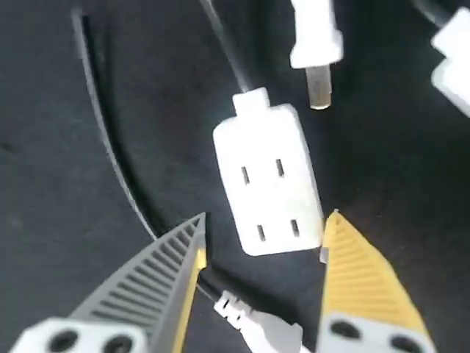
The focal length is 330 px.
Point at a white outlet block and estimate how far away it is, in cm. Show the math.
Pixel: (267, 187)
Endpoints: (249, 91), (284, 252)
Span in pixels = sqrt((284 - 249)^2 + (252 - 91)^2) = 165 px
True span ≈ 5.6 cm
Distance from the camera = focal length * true span / span in pixels = 330 * 5.6 / 165 = 11.2 cm
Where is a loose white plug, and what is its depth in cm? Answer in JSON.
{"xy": [316, 44], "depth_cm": 9.5}
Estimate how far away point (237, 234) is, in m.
0.144
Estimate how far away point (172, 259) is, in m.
0.102
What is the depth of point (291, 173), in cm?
10.9
